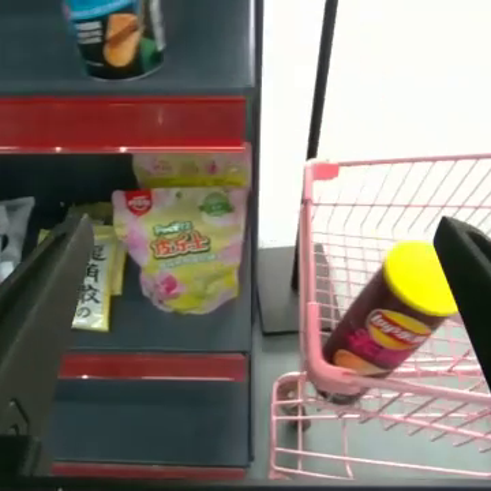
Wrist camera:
To keep a tool well away from the yellow lid, on which side of the yellow packet at (x=179, y=225) should it wait, left or right in the image?
Answer:
Left
If this image were projected onto a thin screen and watched from in front of the screen, would the yellow packet at (x=179, y=225) appear to the right or left of the yellow lid?
Answer:
Left
Suppose you skip the yellow lid except when it is farther from the camera than the yellow packet at (x=179, y=225). Do you skip the yellow lid?
Answer:
Yes
